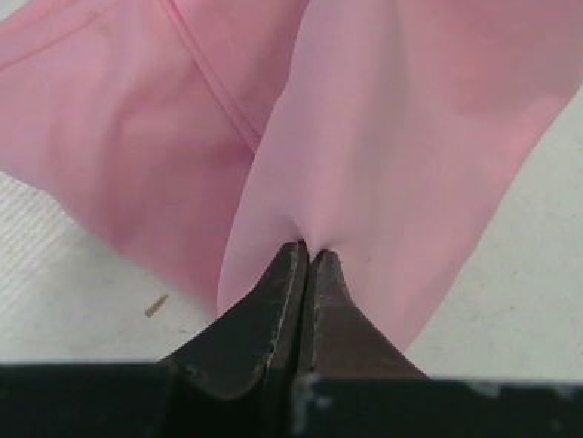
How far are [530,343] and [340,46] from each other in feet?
0.79

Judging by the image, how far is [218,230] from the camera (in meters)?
0.27

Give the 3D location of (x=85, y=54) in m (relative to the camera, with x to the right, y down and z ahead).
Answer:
(-0.088, -0.070, 0.251)

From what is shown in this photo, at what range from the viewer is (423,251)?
0.27 m

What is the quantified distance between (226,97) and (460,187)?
118mm

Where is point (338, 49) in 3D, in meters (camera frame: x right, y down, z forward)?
(0.013, -0.047, 0.159)

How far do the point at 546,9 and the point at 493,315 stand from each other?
178mm

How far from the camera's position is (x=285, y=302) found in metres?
0.11

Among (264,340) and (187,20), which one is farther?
(187,20)

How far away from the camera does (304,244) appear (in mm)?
144

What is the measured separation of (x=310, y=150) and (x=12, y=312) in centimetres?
16.9

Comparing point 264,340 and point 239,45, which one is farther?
point 239,45

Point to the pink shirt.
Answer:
[422,85]

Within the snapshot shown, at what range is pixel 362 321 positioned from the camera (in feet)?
0.32

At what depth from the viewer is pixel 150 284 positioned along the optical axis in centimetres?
26.7

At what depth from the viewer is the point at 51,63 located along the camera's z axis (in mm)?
247

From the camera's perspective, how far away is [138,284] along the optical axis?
265 mm

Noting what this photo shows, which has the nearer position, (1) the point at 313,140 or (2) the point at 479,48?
(1) the point at 313,140
